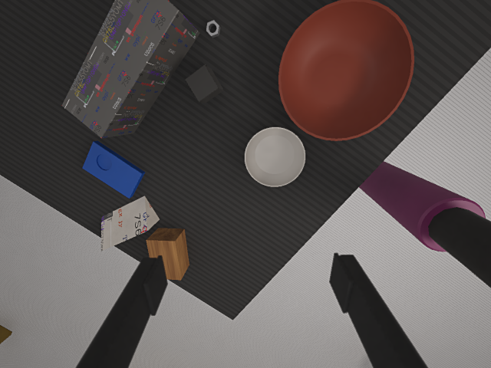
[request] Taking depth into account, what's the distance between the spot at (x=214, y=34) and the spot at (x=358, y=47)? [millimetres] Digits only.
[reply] 189
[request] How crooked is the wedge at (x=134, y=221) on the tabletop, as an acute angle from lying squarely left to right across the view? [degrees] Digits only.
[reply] 27
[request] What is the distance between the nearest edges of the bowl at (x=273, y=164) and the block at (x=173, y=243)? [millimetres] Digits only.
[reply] 169
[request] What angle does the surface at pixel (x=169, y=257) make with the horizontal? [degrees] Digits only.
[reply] 0
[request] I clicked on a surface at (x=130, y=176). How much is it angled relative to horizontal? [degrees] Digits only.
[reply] 0
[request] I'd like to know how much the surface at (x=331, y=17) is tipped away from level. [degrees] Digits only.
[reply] 56
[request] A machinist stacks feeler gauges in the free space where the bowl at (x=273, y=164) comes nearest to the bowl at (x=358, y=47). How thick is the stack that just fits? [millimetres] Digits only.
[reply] 12
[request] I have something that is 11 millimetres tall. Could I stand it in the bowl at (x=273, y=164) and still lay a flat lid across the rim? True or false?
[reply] true
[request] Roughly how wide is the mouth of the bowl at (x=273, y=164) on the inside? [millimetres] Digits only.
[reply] 83
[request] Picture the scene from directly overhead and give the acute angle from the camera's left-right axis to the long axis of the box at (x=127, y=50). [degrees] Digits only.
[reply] 49
